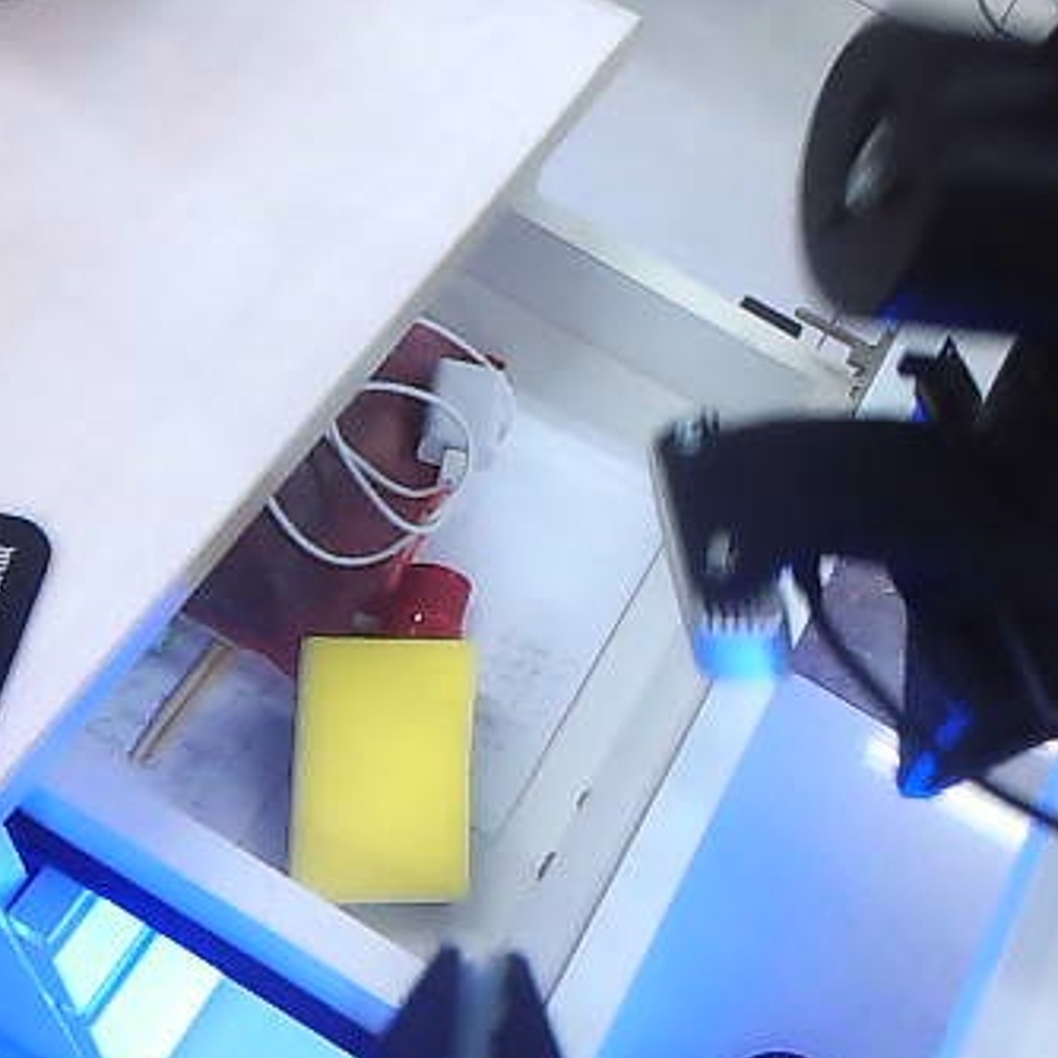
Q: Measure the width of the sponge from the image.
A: 6.7 cm
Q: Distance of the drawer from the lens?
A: 64.9 cm
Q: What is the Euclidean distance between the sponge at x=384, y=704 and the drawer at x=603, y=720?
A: 11.4 cm
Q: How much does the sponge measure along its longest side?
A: 9.9 cm
